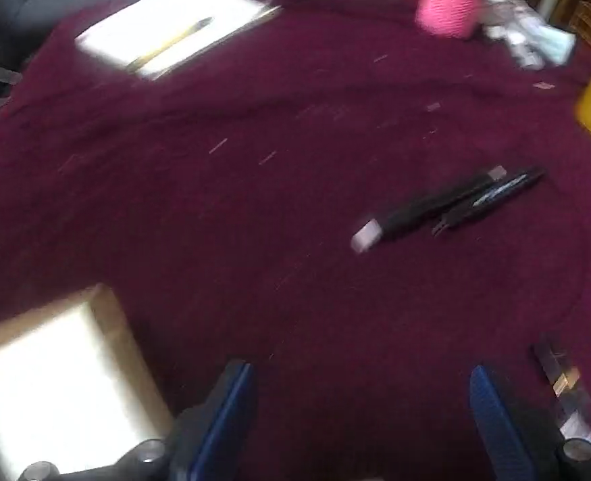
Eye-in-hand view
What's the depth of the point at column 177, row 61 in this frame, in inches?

15.8 in.

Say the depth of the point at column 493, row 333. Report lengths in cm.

24.6 cm.

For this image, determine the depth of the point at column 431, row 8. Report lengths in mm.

478 mm.

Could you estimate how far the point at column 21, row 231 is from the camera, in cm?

26.6 cm.

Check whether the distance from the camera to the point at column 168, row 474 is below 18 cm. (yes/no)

Yes.

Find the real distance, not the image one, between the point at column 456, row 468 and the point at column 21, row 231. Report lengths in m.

0.334 m.

